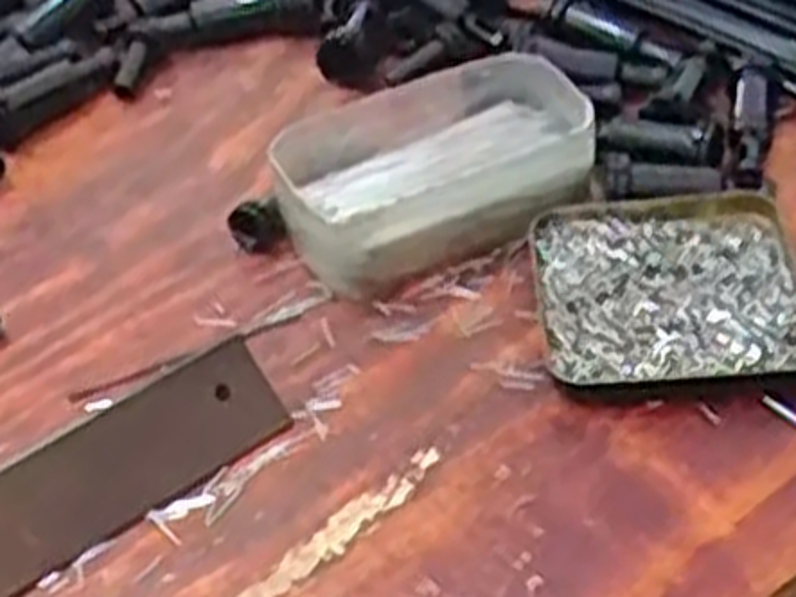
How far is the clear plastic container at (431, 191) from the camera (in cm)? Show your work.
Endpoints: (283, 223), (594, 113)
Actual span ≈ 12.8 cm
Span in pixels = sqrt((594 - 283)^2 + (223 - 113)^2) = 330 px
Focal length ≈ 1400 px
Distance from the camera = focal length * actual span / span in pixels = 1400 * 12.8 / 330 = 54.3 cm
